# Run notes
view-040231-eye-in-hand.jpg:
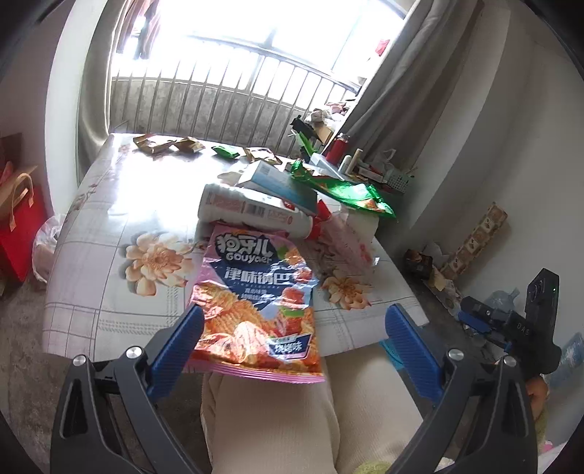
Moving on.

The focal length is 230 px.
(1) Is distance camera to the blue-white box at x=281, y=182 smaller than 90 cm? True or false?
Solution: true
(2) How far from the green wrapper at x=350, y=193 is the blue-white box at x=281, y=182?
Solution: 17.7 cm
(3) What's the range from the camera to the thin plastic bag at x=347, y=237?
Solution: 38.3 cm
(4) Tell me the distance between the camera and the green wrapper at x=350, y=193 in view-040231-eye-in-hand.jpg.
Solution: 48.5 cm
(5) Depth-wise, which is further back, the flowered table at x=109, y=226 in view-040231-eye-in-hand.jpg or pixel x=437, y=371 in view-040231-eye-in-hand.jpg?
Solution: the flowered table at x=109, y=226 in view-040231-eye-in-hand.jpg
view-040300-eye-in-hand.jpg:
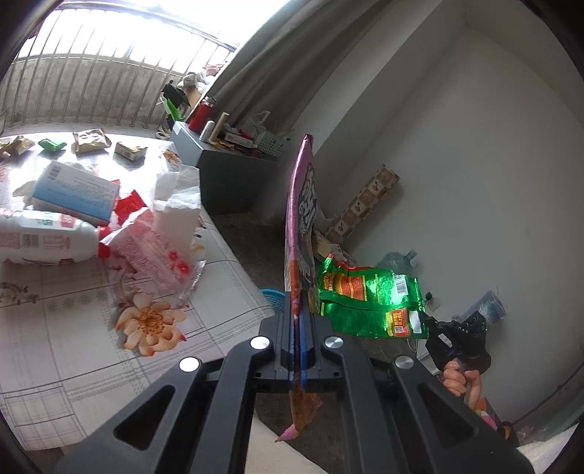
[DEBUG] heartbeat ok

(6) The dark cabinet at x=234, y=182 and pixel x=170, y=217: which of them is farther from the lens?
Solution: the dark cabinet at x=234, y=182
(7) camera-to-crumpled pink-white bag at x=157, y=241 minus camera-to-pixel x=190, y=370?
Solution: 19.6 cm
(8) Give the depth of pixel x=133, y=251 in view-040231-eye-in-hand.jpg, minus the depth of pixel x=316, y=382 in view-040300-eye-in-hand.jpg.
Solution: 17.4 cm
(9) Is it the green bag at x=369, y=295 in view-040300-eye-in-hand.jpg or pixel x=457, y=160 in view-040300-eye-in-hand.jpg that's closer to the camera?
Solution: the green bag at x=369, y=295 in view-040300-eye-in-hand.jpg
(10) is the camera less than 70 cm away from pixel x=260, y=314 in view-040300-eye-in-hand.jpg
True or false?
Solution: true
